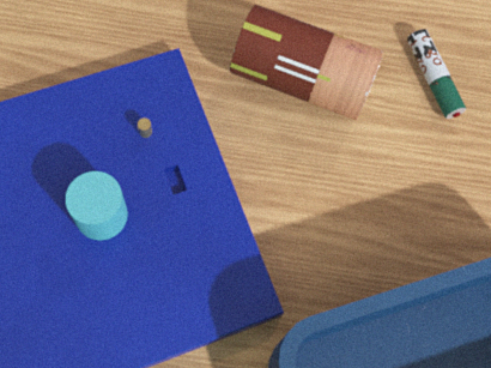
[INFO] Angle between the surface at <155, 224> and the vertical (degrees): 90
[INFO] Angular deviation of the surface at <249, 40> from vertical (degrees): 61
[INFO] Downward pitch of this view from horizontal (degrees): 70
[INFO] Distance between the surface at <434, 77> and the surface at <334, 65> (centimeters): 6
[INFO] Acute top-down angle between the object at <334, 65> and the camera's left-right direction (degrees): 21
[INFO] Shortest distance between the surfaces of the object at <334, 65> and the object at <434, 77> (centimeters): 2
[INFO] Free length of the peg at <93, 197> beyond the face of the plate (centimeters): 2
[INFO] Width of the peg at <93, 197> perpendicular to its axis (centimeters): 2
